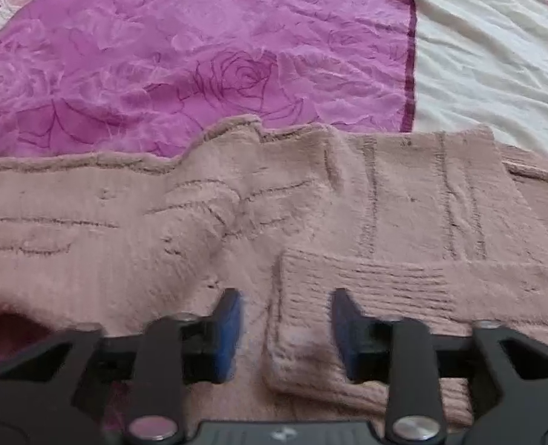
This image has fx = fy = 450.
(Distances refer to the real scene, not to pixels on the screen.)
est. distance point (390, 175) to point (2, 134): 25.1 centimeters
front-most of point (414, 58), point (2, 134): Point (2, 134)
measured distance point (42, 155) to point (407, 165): 23.0 centimeters
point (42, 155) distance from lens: 24.9 centimeters
